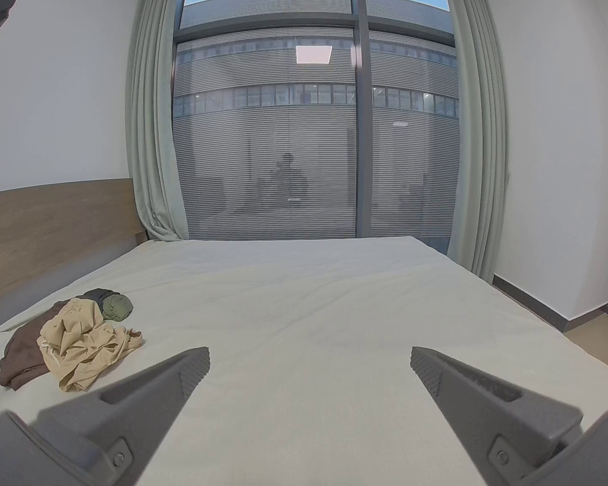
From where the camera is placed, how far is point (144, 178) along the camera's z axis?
1264mm

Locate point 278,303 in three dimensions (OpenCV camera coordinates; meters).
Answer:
(-0.082, 0.195, 0.695)

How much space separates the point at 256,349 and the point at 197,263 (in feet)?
2.314

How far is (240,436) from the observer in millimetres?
287

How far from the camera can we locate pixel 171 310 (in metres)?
0.646

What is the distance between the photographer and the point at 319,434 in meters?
0.294

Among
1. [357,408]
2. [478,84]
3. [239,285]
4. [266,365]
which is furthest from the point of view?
[478,84]

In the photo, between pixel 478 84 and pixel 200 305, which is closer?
pixel 200 305

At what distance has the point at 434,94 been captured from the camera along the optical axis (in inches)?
49.30

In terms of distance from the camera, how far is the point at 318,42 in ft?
4.081

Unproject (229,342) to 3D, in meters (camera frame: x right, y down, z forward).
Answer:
(-0.192, 0.253, 0.520)

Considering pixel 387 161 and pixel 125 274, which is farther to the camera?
pixel 387 161

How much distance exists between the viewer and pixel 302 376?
41.7 centimetres

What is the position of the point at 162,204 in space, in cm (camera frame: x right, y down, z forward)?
(-98.3, -26.4, 136.4)

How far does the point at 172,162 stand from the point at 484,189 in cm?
217.7

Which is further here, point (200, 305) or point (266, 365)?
point (200, 305)

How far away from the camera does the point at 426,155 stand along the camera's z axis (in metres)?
1.373

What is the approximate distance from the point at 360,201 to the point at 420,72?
107.4 centimetres

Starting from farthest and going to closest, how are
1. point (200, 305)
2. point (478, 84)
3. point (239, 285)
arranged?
1. point (478, 84)
2. point (239, 285)
3. point (200, 305)

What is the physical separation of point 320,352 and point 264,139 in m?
1.405

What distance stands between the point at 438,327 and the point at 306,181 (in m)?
1.264

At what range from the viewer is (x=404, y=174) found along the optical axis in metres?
1.414

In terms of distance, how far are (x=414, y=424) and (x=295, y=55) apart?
193.1cm
